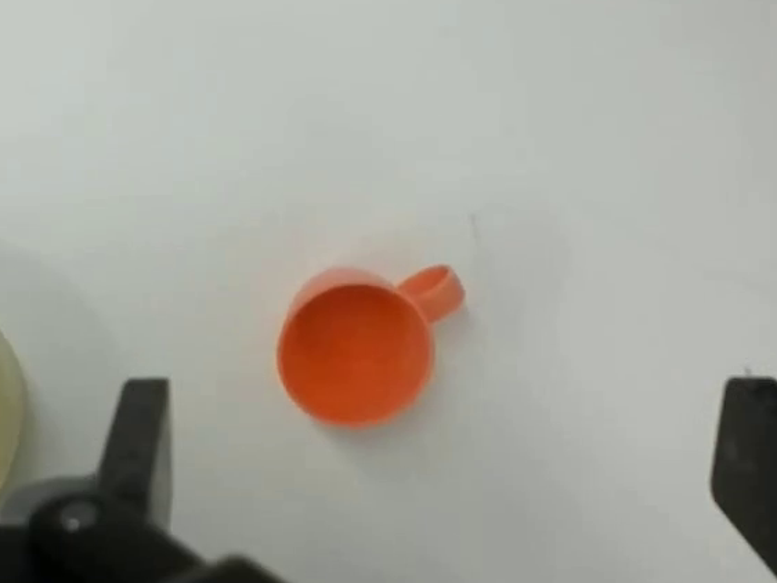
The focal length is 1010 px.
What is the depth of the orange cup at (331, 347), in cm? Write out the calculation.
Actual size ≈ 6.1 cm
Opposite edges: (276, 349), (431, 345)
Size in the image = √((431 - 276)² + (349 - 345)²) = 155 px
Distance = focal length · actual size / size in the image = 1010 · 6.1 / 155 = 39.7 cm
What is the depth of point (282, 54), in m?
0.392
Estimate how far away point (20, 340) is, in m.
0.420
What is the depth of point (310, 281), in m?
0.417
